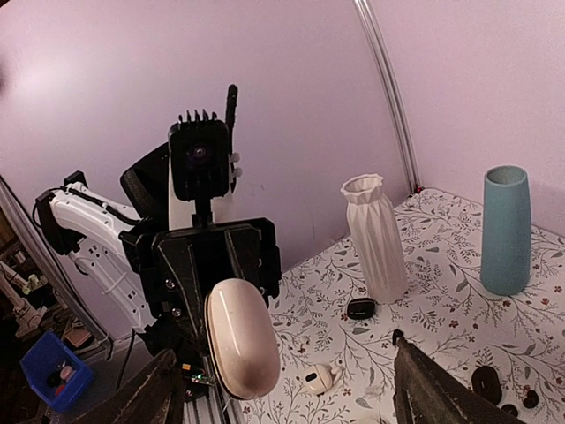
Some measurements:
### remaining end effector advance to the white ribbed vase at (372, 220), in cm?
About 34.3 cm.

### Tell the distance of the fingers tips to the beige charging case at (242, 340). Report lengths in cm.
About 2.3 cm.

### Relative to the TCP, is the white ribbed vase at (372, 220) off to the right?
Yes.

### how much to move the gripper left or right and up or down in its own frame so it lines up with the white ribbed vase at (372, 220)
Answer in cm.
Right 13.8 cm and down 12.0 cm.

